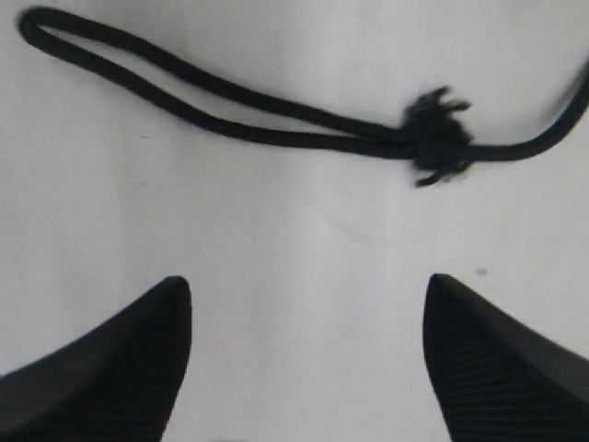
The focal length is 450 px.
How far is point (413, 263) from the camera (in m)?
0.232
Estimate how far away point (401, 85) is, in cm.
20.5
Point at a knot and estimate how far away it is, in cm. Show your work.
Pixel: (440, 135)
Endpoints: (431, 92), (450, 176)
Span in the image = √((450 − 431)² + (176 − 92)²) = 86 px
Actual span ≈ 4.0 cm
Depth = focal length × actual span ÷ span in the image = 450 × 4.0 ÷ 86 = 20.9 cm
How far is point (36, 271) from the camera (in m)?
0.223
